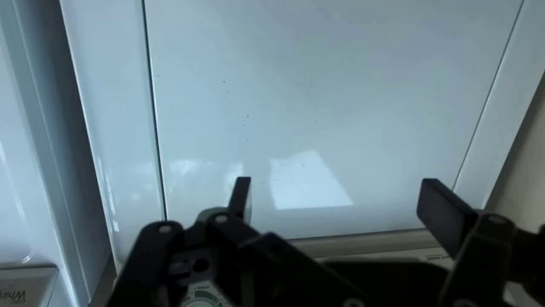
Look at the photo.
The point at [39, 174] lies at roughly 43.1 centimeters from the camera.
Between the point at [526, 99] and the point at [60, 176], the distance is 76.0 centimeters.
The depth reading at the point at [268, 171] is 49.2 centimeters.
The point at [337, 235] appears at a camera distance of 57.9 centimeters.
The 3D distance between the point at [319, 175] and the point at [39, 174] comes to 40.6 centimeters.
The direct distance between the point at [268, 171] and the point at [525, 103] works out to 45.3 centimeters.
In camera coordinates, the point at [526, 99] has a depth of 53.1 centimeters.
